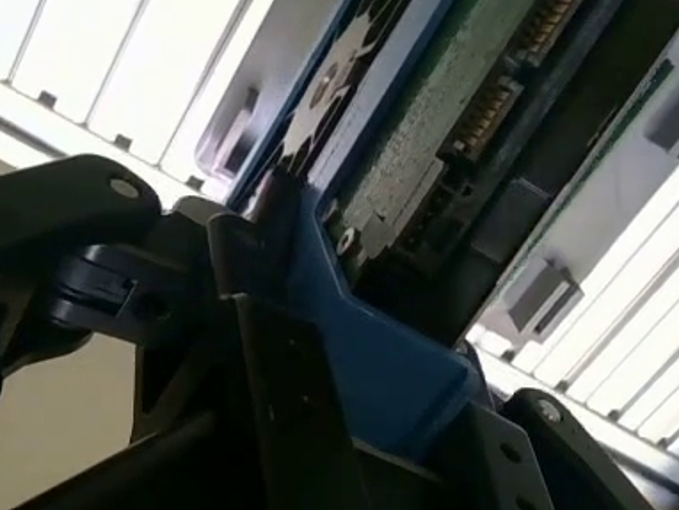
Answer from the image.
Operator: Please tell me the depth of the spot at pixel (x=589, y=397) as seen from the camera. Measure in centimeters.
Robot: 41.3 centimeters.
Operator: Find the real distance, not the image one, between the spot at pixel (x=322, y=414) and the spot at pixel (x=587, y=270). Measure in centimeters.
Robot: 31.4 centimeters.
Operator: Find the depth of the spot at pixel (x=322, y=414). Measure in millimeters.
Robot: 85 millimeters.
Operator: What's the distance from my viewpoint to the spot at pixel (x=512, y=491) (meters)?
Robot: 0.092 meters.
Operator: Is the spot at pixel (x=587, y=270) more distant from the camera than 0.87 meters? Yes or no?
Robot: No.
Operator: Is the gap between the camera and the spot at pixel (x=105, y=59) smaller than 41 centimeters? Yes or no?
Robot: Yes.
